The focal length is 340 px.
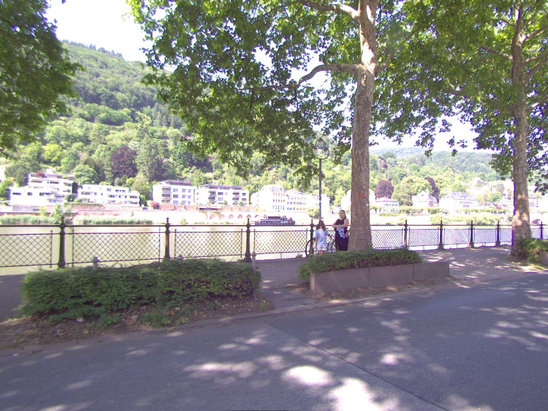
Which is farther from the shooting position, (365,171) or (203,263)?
(365,171)

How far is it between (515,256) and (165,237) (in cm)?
1243

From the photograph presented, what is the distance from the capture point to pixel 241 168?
16.1 meters

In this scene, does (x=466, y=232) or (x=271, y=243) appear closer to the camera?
(x=271, y=243)

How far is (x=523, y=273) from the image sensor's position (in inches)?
391

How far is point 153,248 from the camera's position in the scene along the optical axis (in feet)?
29.4

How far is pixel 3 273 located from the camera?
24.4 feet

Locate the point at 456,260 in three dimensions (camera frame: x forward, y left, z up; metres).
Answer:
(11.74, -6.25, -1.82)

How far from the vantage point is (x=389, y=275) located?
7.84m

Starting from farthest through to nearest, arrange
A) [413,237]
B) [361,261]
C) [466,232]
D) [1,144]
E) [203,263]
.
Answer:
[466,232], [413,237], [1,144], [361,261], [203,263]

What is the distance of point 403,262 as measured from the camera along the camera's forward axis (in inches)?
321

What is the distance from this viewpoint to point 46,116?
9.59 m

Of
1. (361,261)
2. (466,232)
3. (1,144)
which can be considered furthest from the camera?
(466,232)

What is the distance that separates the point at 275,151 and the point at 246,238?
400 centimetres

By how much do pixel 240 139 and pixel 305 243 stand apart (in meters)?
5.15

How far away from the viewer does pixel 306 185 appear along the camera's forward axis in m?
14.0

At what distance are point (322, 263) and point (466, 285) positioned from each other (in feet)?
12.5

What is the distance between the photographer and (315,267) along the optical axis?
681 cm

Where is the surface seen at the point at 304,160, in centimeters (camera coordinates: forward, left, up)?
(1390, -127, 176)

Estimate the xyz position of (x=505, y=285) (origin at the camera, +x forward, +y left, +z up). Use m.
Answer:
(8.07, -5.43, -1.80)

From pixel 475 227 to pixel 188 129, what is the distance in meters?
14.9

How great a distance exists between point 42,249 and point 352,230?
7468 millimetres

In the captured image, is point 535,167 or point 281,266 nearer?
point 281,266
